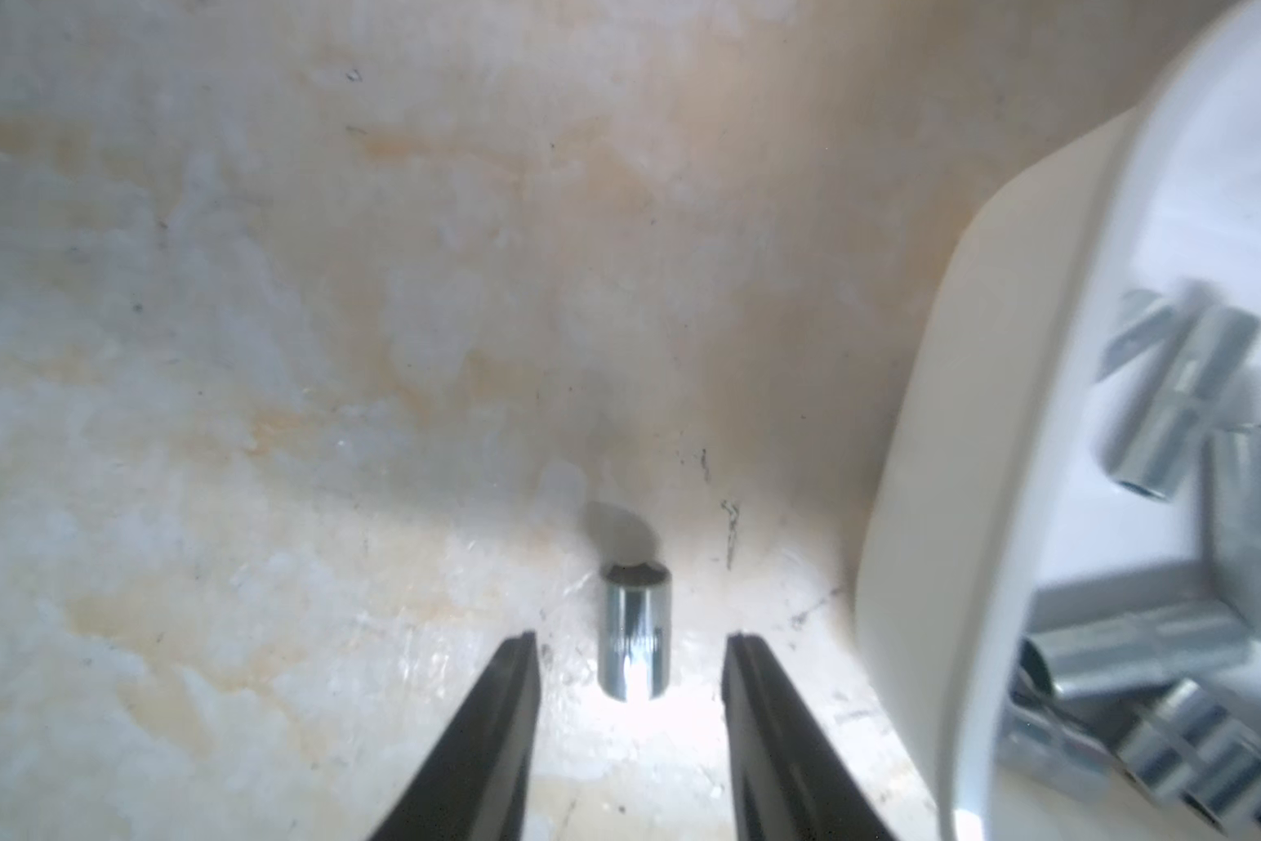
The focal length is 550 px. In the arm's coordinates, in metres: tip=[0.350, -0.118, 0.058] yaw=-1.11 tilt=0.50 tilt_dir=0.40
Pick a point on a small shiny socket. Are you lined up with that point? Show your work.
Small shiny socket: at (635, 641)
Going straight down, the gripper lands at: (640, 591)
Error right in the picture: about -0.001 m
Error up in the picture: about -0.011 m
Picture right, in the arm's axes = (cos(yaw), sin(yaw)) = (cos(-1.11), sin(-1.11)) = (0.445, -0.896)
Picture up, in the arm's axes = (-sin(yaw), cos(yaw)) = (0.896, 0.445)
Move = error right * picture right + error up * picture up = -0.001 * (0.445, -0.896) + (-0.011) * (0.896, 0.445) = (-0.010, -0.004) m
Goal = tip + move = (0.350, -0.118) + (-0.010, -0.004) = (0.340, -0.122) m
Distance to move = sqrt((-0.010)^2 + (-0.004)^2) = 0.011 m
Lined up (within 0.02 m)? 0.011 < 0.02, so yes
